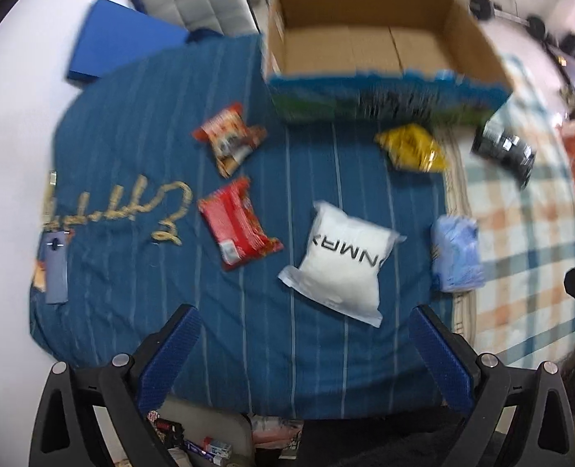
- Which of these two is further from the camera: the spot at (198, 137), the spot at (330, 325)?
- The spot at (198, 137).
- Please tell me the depth of the spot at (417, 367) as seen from the camera. [cm]
- 27 centimetres.
- dist the spot at (198, 137) to the spot at (451, 211)? [cm]
- 38 centimetres.
